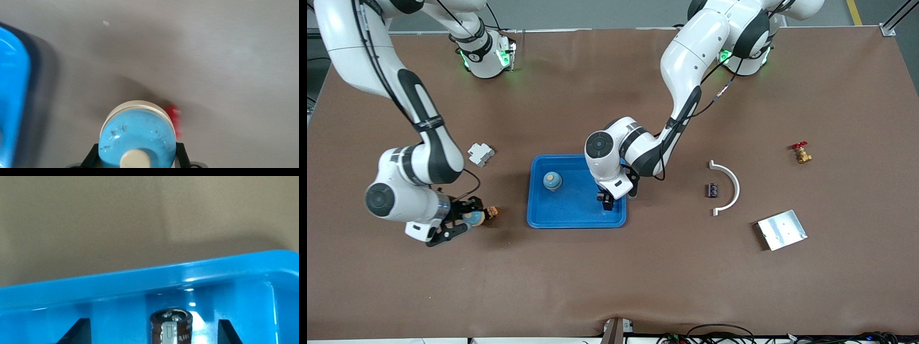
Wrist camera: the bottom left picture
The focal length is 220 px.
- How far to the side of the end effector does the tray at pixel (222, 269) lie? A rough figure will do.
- The left-right offset of the tray at pixel (222, 269) with respect to the end effector is 0.04 meters to the right.
